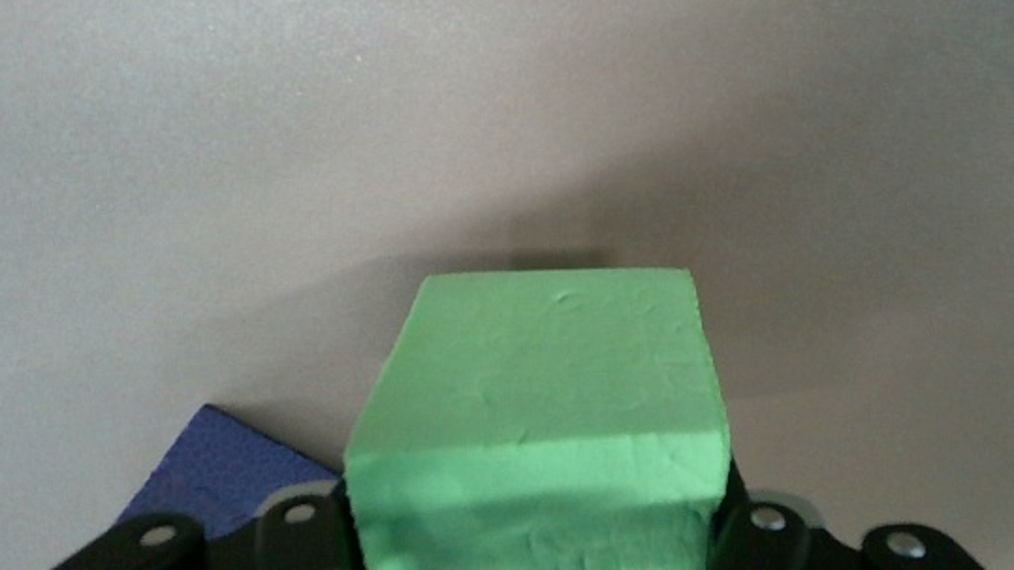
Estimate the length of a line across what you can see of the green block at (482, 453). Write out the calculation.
Real size ≈ 5.9 cm
Edges: (347, 453), (728, 453)
Apparent size = 728 - 347 = 381 px
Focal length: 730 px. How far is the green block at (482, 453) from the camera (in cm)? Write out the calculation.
Depth = focal length · real size / apparent size = 730 · 5.9 / 381 = 11.3 cm
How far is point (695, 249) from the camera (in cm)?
19.6
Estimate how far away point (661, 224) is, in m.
0.192
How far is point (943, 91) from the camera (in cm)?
18.1
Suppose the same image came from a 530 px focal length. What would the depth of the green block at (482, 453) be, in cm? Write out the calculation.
Depth = focal length · real size / apparent size = 530 · 5.9 / 381 = 8.2 cm
